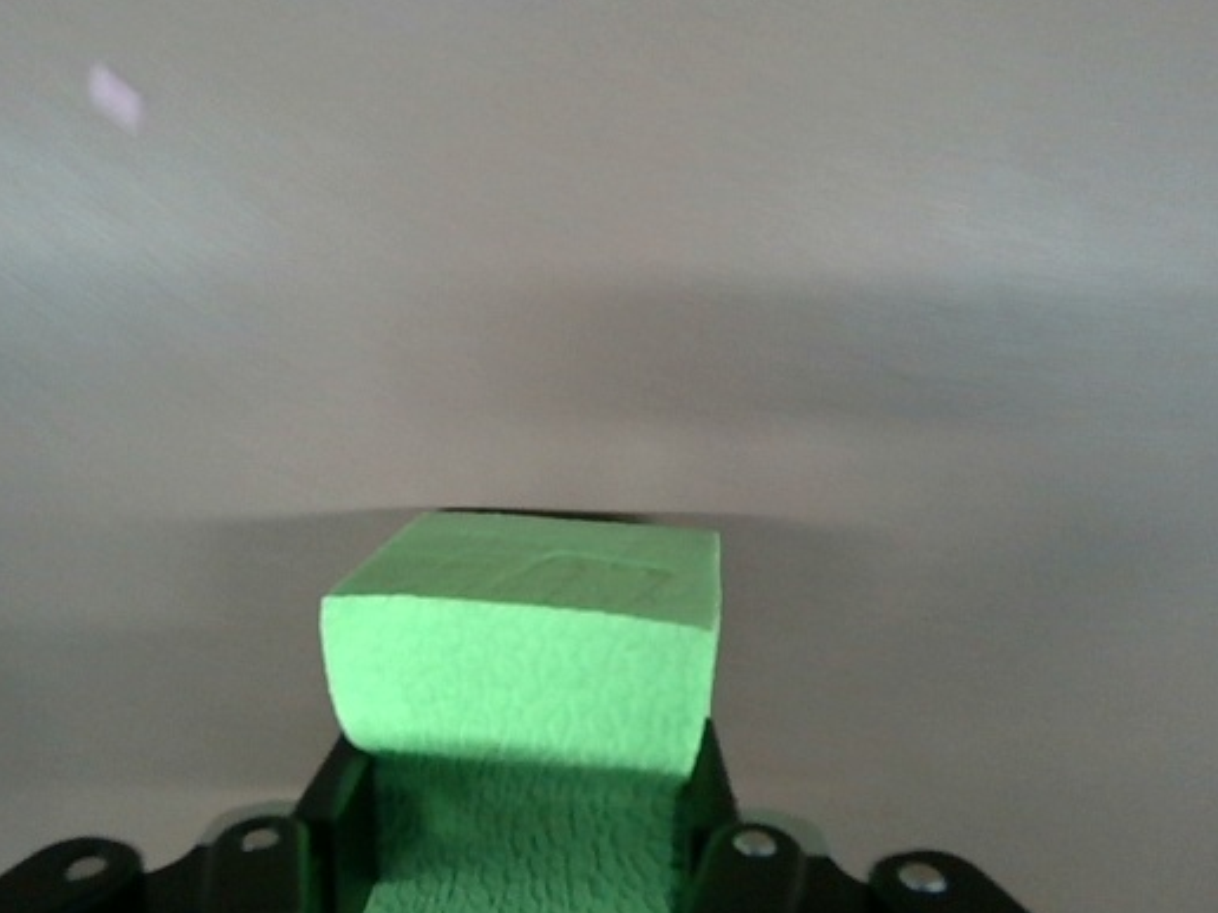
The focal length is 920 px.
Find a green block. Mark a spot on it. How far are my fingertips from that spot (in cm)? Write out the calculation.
Where the fingertips would meet: pixel (530, 792), depth ≈ 16.4 cm
Green block: pixel (520, 661), depth ≈ 13.1 cm
Forward = object depth − fingertip depth = 13.1 − 16.4 = -3.3 cm
Right of the fingertips ≈ 0.1 cm
Down from the fingertips ≈ -3.1 cm
Distance = √(forward² + right² + down²) = √((-3.3)² + 0.1² + (-3.1)²) = 4.5 cm
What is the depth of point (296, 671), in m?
0.203
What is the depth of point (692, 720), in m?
0.131
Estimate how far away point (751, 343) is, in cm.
20.0
